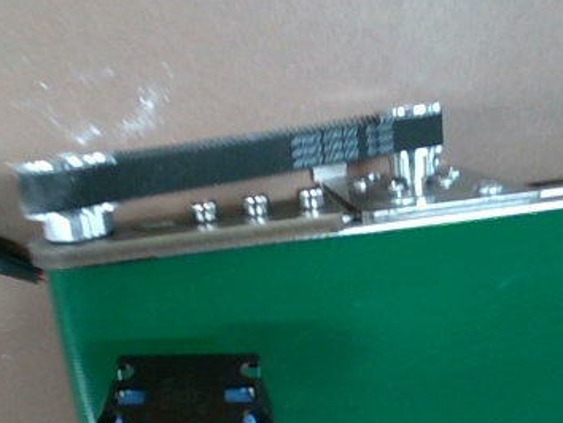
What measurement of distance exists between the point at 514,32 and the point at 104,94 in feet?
0.479

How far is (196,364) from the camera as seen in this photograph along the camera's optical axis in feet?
0.465

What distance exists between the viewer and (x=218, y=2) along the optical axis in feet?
0.695

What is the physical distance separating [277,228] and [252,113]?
2.74 inches

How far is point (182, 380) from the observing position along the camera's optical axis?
0.135 meters

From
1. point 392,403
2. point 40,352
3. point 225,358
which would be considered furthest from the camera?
point 40,352

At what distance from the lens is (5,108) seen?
20.8 cm

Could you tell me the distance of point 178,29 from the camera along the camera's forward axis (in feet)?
0.694

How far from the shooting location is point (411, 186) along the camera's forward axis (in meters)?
0.195

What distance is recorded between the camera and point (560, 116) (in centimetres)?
23.7

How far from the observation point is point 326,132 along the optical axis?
0.182 metres

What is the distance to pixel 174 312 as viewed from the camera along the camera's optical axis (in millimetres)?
161

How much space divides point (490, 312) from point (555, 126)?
0.323 feet

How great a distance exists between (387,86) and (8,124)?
0.133 m

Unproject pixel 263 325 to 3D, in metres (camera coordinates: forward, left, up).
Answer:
(0.165, 0.005, -0.031)

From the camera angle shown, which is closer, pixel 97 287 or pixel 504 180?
pixel 97 287

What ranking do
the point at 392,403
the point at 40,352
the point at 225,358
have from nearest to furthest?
the point at 225,358, the point at 392,403, the point at 40,352

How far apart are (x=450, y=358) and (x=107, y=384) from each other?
96 mm

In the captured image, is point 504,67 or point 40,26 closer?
point 40,26

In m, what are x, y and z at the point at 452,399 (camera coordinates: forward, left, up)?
(0.175, -0.049, -0.054)

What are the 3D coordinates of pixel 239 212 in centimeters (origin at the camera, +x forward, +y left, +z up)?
(17.2, 1.2, 0.0)
